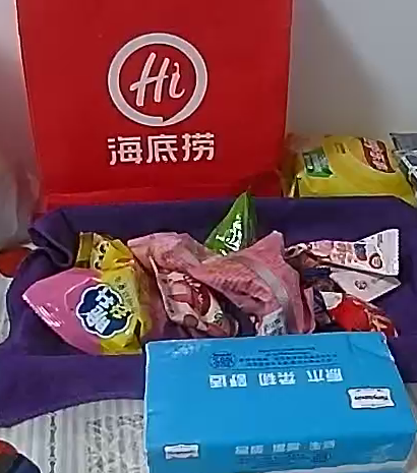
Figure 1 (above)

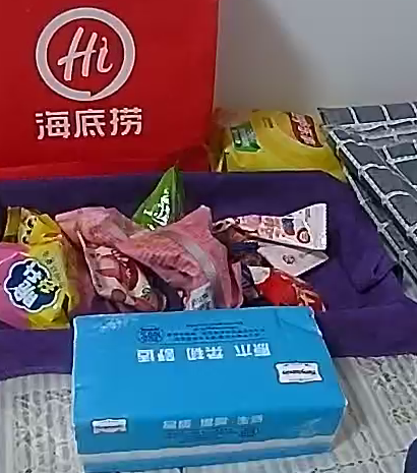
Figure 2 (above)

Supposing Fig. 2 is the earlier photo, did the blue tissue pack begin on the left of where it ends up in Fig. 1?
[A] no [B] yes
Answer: B
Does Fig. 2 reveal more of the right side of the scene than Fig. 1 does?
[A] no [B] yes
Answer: B
